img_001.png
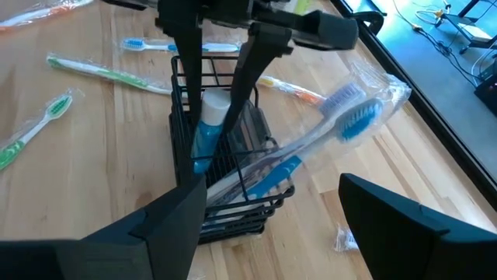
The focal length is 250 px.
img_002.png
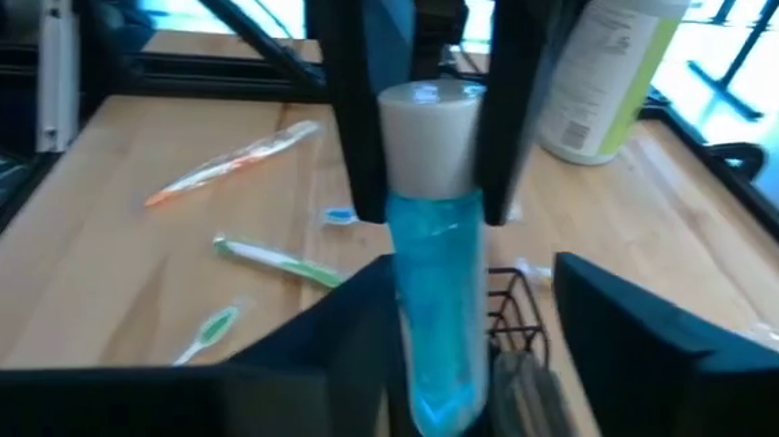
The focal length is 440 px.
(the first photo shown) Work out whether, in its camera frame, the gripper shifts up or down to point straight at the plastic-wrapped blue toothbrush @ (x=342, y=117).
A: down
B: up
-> B: up
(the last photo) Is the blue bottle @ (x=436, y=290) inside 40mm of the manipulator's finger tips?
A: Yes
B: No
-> A: Yes
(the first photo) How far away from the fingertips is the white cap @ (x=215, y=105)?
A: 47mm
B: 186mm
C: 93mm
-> C: 93mm
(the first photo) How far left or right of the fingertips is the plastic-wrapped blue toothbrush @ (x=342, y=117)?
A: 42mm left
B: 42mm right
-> B: 42mm right
